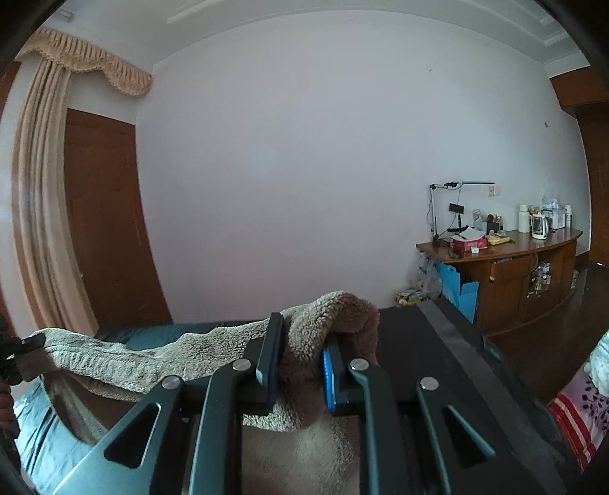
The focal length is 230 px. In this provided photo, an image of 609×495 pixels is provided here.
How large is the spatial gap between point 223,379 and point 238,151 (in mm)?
1655

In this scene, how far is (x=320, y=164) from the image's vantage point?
1440mm

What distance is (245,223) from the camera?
1.59m

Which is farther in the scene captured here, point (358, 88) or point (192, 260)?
point (192, 260)

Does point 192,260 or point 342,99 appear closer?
point 342,99

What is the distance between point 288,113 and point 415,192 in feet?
3.35

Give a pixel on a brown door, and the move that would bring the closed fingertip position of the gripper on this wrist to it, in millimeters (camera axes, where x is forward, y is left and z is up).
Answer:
(107, 229), offset (1090, 1374, 256)

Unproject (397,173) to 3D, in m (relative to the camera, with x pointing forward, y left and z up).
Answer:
(1.399, -0.649, 0.584)

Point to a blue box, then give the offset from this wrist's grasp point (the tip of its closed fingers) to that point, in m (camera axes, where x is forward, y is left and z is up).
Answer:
[457,289], offset (1.040, -0.935, -0.143)

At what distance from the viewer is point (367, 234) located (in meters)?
1.53

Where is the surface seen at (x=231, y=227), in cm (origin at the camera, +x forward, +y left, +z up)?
(160.3, 49.5, 23.2)

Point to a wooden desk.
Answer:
(514, 259)

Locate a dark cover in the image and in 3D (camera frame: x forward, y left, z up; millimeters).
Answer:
(426,343), at (392, -247, -164)

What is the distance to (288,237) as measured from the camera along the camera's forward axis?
62.31 inches

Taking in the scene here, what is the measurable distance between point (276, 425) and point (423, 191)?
65.75 inches

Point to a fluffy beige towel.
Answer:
(213, 350)

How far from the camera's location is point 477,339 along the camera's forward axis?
13.63 inches

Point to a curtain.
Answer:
(42, 229)

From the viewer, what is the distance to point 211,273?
1712 mm

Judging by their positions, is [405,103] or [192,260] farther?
[192,260]

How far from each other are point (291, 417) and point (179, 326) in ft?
2.25

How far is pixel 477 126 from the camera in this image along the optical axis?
121.3 centimetres

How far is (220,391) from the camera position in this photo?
60 mm
